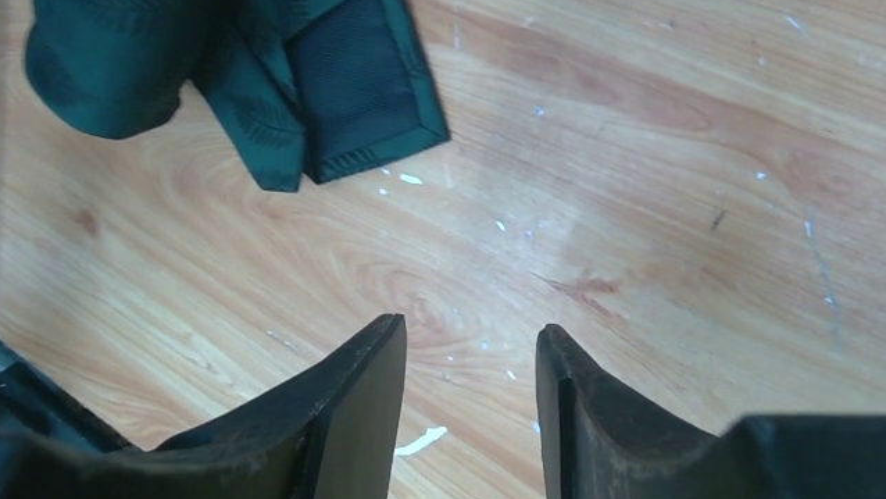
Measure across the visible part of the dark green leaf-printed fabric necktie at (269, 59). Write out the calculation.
Actual span ≈ 13.6 cm
Edges: (25, 59), (425, 59)
Apparent span = 425 - 25 = 400 px
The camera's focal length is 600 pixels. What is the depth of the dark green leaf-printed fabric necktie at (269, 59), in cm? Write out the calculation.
Distance from the camera = focal length · actual span / apparent span = 600 · 13.6 / 400 = 20.4 cm
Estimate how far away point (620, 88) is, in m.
0.18
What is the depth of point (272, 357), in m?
0.27
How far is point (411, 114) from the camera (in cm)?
20.5
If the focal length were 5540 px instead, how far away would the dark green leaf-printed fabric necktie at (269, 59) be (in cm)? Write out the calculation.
Distance from the camera = focal length · actual span / apparent span = 5540 · 13.6 / 400 = 188.4 cm
